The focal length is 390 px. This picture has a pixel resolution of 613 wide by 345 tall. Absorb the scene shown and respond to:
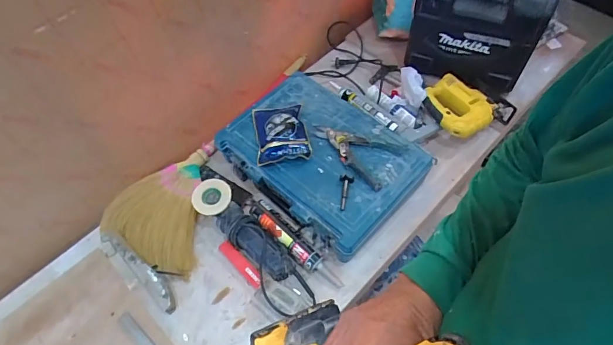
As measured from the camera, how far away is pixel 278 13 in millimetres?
1236

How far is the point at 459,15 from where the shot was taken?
1.059 metres

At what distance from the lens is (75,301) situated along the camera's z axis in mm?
945

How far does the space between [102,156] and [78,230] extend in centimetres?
24.1

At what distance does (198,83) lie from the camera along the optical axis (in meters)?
1.113

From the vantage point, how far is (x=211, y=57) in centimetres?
109.1

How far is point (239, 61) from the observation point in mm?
1181

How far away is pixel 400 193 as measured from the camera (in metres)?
0.940

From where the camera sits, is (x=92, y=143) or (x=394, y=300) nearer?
(x=394, y=300)

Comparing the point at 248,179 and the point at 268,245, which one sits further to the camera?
the point at 248,179

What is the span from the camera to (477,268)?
376 millimetres

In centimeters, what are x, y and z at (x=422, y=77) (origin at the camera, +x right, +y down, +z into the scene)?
(34.8, -28.3, 117.5)

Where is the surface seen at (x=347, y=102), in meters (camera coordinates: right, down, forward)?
(0.120, -0.204, 1.143)

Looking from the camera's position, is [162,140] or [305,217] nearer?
[305,217]

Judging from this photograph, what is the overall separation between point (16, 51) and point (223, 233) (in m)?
0.580

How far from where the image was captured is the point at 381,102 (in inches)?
47.16

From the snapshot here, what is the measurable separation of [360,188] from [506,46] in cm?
56.3

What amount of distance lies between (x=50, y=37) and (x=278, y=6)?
63.8 cm

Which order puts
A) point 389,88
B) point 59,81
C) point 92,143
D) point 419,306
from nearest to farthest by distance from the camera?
point 419,306, point 59,81, point 92,143, point 389,88

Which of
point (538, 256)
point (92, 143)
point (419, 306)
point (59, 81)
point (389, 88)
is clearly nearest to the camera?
point (538, 256)

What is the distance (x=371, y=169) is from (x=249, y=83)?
1.746ft

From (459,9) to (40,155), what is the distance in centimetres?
110.6

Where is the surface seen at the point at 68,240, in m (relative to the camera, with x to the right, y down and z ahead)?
(-0.645, 0.185, 1.066)
